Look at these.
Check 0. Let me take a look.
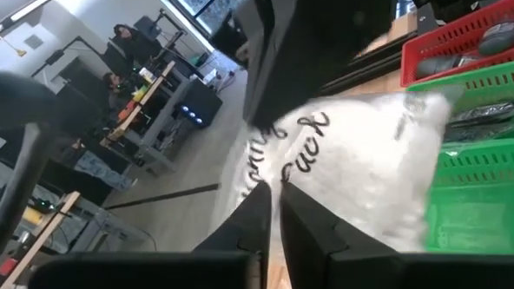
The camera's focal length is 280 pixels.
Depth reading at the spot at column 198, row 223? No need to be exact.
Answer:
2.4 meters
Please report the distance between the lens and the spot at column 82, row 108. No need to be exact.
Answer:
3.5 meters
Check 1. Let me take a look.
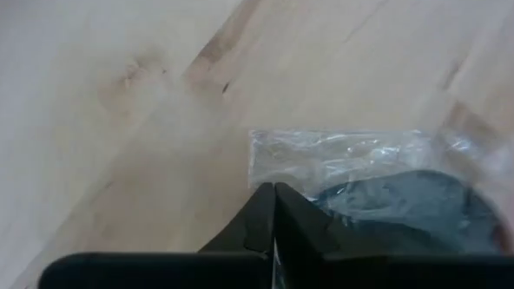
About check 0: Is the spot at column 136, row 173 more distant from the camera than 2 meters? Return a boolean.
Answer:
true
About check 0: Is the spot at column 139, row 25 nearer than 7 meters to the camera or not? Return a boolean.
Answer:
true
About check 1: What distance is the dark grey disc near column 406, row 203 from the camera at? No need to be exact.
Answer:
0.1 meters
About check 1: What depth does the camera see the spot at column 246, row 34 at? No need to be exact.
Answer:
0.1 meters
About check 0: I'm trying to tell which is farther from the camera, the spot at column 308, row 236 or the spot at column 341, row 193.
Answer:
the spot at column 341, row 193
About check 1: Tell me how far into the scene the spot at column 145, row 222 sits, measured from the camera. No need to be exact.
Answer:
0.1 meters
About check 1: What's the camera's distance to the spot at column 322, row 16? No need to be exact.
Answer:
0.1 meters
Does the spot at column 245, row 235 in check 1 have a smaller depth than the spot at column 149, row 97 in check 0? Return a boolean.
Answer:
true
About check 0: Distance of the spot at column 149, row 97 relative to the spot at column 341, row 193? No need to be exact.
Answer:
3.7 meters
